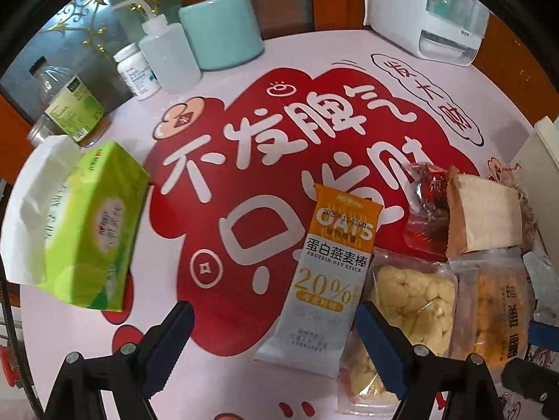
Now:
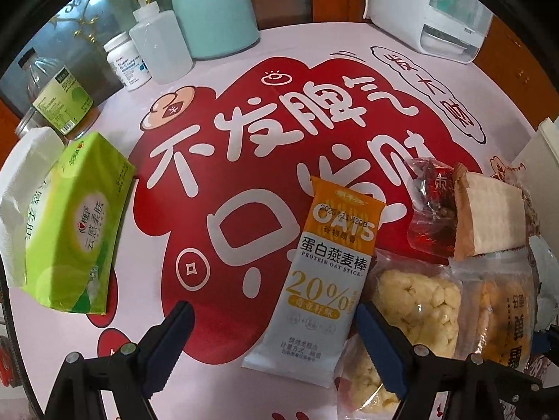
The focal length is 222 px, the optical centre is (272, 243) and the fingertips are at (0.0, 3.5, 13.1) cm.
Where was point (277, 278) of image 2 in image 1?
[285, 276]
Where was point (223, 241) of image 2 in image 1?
[234, 243]
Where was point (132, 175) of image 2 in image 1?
[147, 182]
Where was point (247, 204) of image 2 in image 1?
[256, 208]
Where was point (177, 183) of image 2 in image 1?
[190, 189]
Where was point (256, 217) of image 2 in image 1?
[264, 220]
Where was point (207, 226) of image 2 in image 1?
[219, 229]
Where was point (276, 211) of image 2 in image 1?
[283, 215]
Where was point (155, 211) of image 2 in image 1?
[169, 216]
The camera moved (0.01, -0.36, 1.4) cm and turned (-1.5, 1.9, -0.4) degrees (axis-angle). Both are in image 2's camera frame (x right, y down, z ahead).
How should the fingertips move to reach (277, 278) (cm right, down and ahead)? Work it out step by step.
Match in image 1: (285, 276)
Lens distortion: small
Without the rotation = (285, 276) rotated by (1.5, -1.9, 0.4) degrees = (277, 270)
Parallax in y = 270 - 278 = -8 px, too small to triangulate
Estimated depth ≈ 13.8 cm
Right of the camera = (x - centre x) * depth / focal length = (277 - 272) * 13.8 / 222 = 0.3 cm
Down from the camera = (y - centre y) * depth / focal length = (278 - 243) * 13.8 / 222 = 2.2 cm
Offset = (right, down, depth) - fingertips = (0.3, 2.2, 13.8) - (0.0, 3.5, 13.1) = (0.3, -1.3, 0.7) cm
If I closed now, would that point be between the fingertips? maybe
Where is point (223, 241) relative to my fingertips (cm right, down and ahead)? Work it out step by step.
Match in image 1: (234, 243)
Lens distortion: small
Without the rotation = (234, 243) rotated by (1.5, -1.9, 0.4) degrees = (226, 237)
Parallax in y = 237 - 241 = -4 px, too small to triangulate
Estimated depth ≈ 14.8 cm
Right of the camera = (x - centre x) * depth / focal length = (223 - 272) * 14.8 / 222 = -3.3 cm
Down from the camera = (y - centre y) * depth / focal length = (241 - 243) * 14.8 / 222 = -0.1 cm
Offset = (right, down, depth) - fingertips = (-3.3, -0.1, 14.8) - (0.0, 3.5, 13.1) = (-3.3, -3.6, 1.7) cm
If I closed now, would that point be between the fingertips? no
